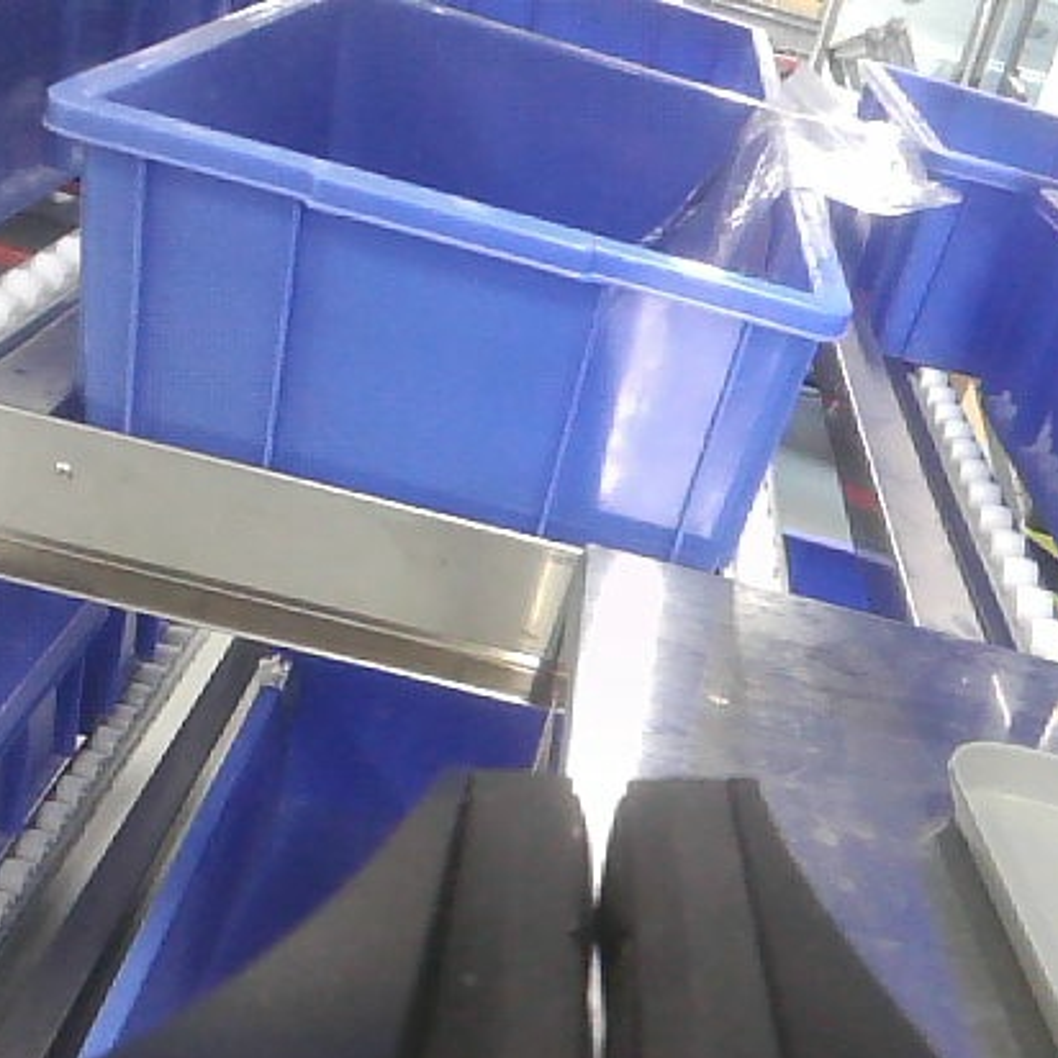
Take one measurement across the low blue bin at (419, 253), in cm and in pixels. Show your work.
Physical size: about 31.8 cm
Edge pixels: (89, 171), (811, 351)
Size in pixels = sqrt((811 - 89)^2 + (351 - 171)^2) = 744 px
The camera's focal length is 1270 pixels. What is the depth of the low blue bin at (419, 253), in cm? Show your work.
Depth = focal length * physical size / size in pixels = 1270 * 31.8 / 744 = 54.3 cm
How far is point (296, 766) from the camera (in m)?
1.291
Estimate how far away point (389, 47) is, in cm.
93.2
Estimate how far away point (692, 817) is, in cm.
10.6
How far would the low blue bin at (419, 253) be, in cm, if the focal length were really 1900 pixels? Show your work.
Depth = focal length * physical size / size in pixels = 1900 * 31.8 / 744 = 81.2 cm
